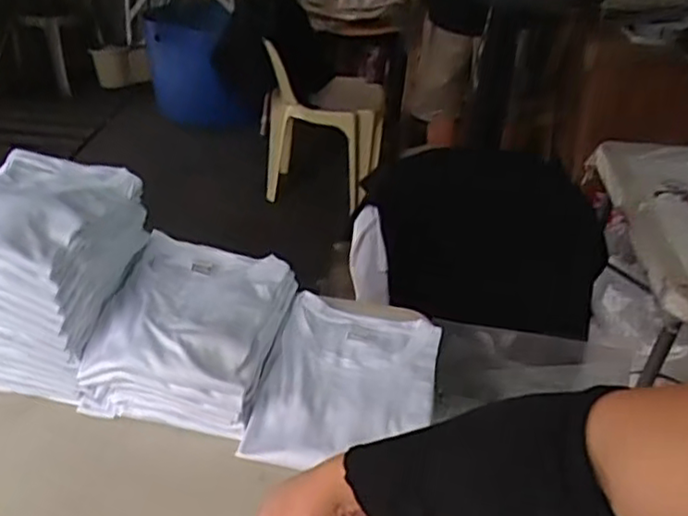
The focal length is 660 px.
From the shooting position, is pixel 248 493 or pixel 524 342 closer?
pixel 248 493

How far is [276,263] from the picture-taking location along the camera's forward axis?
3.023ft

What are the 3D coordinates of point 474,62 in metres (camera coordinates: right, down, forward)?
(0.493, -0.740, 2.550)

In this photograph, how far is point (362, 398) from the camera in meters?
0.815

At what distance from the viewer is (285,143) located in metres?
2.850

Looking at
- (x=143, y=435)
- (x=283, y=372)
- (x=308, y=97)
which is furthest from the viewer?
(x=308, y=97)

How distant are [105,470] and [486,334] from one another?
840mm

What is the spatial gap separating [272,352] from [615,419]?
1.806 ft

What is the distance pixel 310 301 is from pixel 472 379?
525 mm

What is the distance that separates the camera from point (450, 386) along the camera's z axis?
1339mm

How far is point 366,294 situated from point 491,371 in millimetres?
289

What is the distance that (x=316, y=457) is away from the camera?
73.0 cm

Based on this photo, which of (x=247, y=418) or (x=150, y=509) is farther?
(x=247, y=418)

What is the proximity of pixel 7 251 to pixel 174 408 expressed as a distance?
0.252 m

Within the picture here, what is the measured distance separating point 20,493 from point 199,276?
1.078ft

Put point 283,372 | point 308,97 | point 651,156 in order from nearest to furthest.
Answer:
1. point 283,372
2. point 651,156
3. point 308,97

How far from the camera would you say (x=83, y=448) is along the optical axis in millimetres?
740

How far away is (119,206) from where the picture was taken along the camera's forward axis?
2.752ft

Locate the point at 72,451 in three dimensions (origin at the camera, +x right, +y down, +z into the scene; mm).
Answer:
(-308, 220, 735)

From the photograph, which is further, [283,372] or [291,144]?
[291,144]

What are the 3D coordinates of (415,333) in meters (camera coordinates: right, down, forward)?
(0.099, 0.104, 0.927)

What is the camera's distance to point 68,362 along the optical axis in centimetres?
74.8

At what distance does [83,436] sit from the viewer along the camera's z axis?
75.5 centimetres
